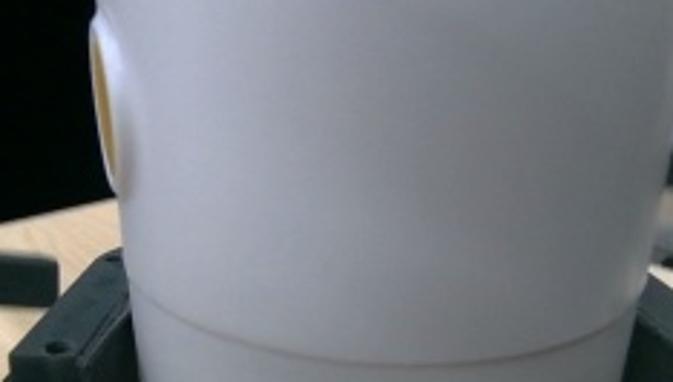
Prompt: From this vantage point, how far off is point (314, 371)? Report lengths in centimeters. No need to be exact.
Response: Close to 6 cm.

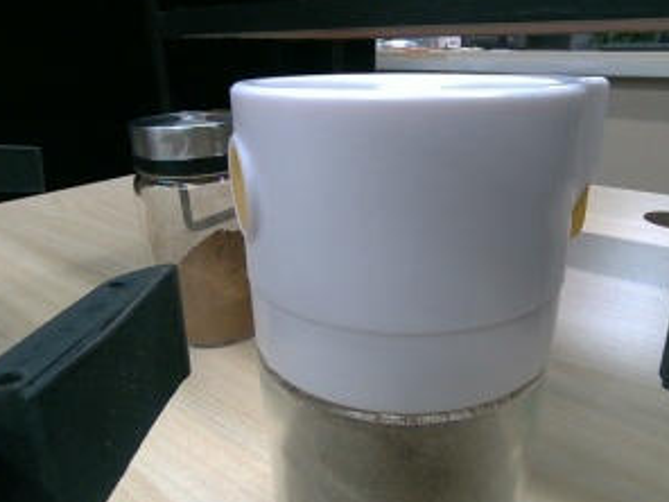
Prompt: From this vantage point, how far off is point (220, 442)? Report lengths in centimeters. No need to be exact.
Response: Close to 19 cm.

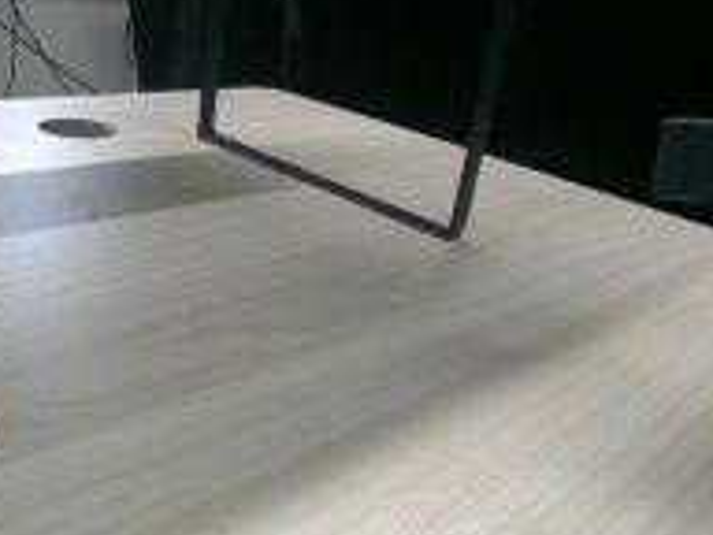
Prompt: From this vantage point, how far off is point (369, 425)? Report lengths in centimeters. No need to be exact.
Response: Close to 24 cm.

